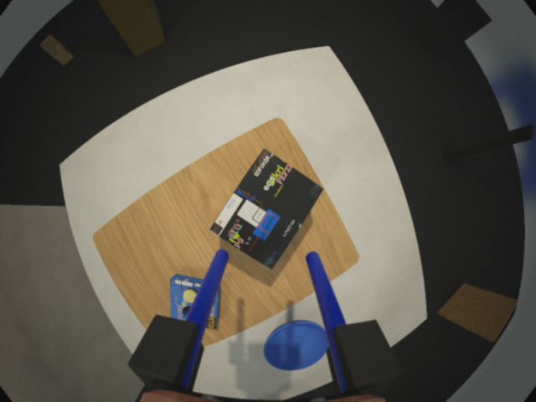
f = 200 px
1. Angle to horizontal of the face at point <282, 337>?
2 deg
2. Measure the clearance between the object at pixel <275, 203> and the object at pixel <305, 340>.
11.4 cm
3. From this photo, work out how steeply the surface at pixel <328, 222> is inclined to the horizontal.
0 deg
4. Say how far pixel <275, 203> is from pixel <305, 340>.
28.0 cm
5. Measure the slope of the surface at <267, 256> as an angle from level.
0 deg
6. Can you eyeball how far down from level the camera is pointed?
85 deg
